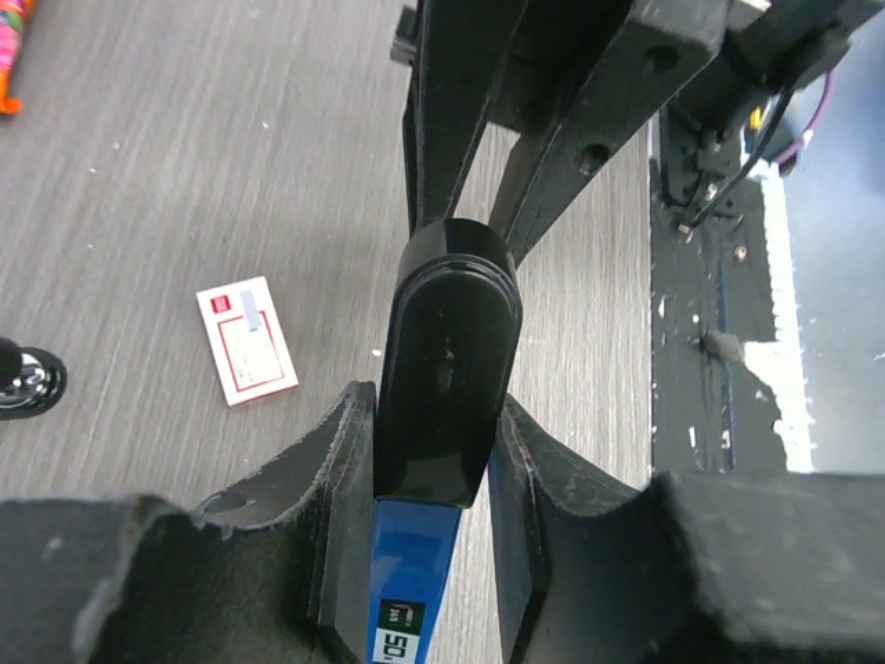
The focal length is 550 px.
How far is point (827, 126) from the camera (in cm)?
50.7
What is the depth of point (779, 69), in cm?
36.5
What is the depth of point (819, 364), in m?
0.413
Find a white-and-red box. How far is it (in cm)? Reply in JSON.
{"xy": [250, 352], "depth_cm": 30.4}
